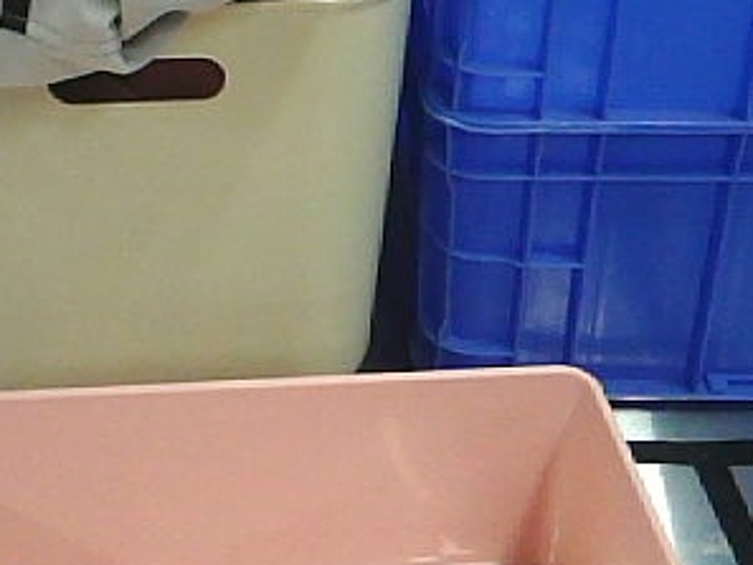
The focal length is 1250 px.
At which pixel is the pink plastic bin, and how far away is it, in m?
(510, 518), 0.545 m
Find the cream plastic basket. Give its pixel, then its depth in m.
(247, 229), 0.586 m
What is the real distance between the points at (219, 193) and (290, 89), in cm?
6.2
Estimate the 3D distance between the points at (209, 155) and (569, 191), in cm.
17.3
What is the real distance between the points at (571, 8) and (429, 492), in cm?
22.0
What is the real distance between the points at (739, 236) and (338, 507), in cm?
24.0
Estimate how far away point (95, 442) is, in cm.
51.5
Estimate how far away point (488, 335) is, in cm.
63.8
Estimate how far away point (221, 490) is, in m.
0.527
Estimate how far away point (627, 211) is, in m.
0.605
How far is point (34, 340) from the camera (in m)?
0.606
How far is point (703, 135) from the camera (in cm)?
58.2
